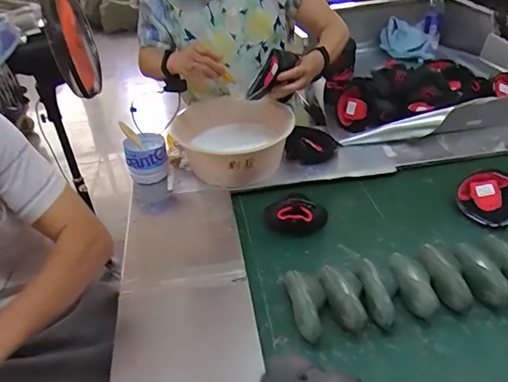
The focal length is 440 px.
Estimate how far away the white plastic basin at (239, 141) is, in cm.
113.8
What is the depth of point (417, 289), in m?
0.80
